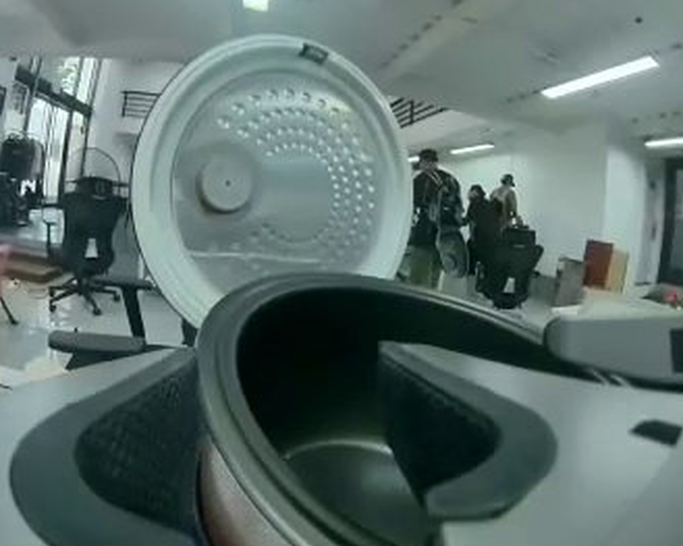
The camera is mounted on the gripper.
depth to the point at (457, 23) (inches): 82.1
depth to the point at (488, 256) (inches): 125.3
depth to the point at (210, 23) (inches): 88.9
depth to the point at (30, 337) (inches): 60.5
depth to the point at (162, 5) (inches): 73.6
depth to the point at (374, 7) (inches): 83.2
